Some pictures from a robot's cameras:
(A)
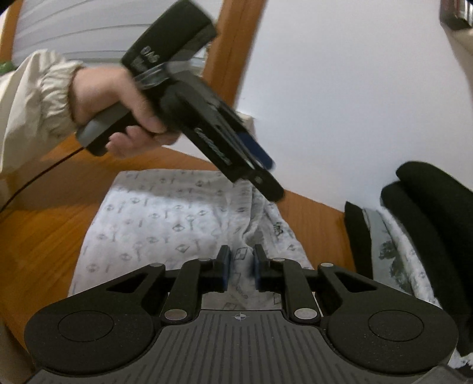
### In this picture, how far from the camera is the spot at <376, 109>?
Depth: 315 millimetres.

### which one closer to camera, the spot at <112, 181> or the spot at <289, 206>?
It looks like the spot at <112, 181> is nearer.

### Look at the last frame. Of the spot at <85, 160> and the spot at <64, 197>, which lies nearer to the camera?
It looks like the spot at <64, 197> is nearer.

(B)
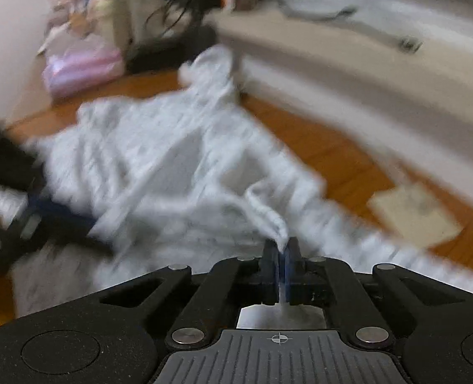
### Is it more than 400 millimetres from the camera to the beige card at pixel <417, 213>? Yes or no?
no

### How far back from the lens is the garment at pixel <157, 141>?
Its depth is about 343 millimetres.

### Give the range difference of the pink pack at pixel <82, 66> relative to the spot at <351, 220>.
Looks like 263 millimetres.

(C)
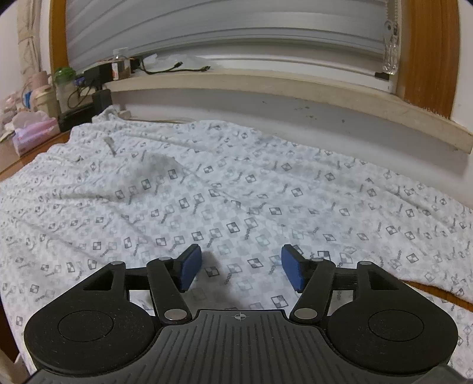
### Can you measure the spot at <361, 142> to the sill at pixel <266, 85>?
Somewhere around 163 millimetres.

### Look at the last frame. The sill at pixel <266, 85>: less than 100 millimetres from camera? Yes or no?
no

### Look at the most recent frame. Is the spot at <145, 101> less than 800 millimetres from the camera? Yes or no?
yes

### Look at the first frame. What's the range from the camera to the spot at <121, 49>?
It's about 468 millimetres away.

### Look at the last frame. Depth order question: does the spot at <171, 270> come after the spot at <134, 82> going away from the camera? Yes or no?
no

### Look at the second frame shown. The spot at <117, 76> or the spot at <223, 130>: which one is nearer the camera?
The spot at <223, 130>.

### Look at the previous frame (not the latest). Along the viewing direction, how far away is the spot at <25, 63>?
It's roughly 1352 millimetres from the lens.

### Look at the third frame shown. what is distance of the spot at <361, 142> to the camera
Maybe 292 millimetres.

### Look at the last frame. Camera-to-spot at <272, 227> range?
186 millimetres from the camera.

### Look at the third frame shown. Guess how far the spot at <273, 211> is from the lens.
Estimated at 205 millimetres.

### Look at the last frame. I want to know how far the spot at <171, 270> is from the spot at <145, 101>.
About 523 millimetres, straight-line.

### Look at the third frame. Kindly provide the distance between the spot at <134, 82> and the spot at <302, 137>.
About 388 millimetres, straight-line.

